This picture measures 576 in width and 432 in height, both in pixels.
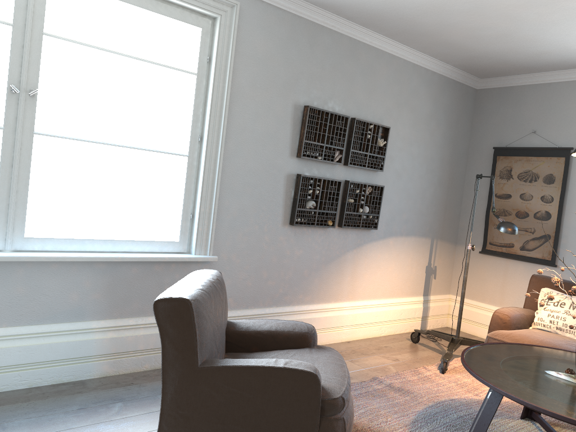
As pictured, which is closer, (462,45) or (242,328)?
(242,328)

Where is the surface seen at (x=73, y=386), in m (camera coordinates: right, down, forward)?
(-1.27, 1.03, 2.96)

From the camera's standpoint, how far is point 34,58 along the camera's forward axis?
2780 mm

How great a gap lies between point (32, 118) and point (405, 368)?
3.19 meters

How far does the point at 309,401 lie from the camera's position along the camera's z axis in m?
2.13

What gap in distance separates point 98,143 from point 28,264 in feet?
2.67

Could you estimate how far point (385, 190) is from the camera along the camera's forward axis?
186 inches

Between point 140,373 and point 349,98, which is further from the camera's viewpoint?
point 349,98

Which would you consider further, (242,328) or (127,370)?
(127,370)

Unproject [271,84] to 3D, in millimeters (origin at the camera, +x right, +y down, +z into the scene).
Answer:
(-121, -971, 3766)

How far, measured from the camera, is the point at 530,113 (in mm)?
5033

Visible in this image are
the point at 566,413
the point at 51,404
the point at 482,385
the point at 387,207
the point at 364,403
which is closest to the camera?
the point at 566,413

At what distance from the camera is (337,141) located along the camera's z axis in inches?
166

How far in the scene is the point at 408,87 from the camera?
477 centimetres

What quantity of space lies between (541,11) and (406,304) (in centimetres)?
288

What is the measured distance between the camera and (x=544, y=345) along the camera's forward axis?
11.7 ft

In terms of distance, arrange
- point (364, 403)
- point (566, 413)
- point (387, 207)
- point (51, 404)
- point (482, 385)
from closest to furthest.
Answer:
point (566, 413), point (51, 404), point (364, 403), point (482, 385), point (387, 207)

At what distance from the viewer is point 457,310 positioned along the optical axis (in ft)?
18.0

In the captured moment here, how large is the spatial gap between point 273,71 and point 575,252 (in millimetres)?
3246

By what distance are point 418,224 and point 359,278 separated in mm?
953

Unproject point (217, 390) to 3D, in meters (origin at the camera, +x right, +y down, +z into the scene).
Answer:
(-0.30, 0.76, 2.14)

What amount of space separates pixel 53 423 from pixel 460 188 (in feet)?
14.8

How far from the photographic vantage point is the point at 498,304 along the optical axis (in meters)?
5.17
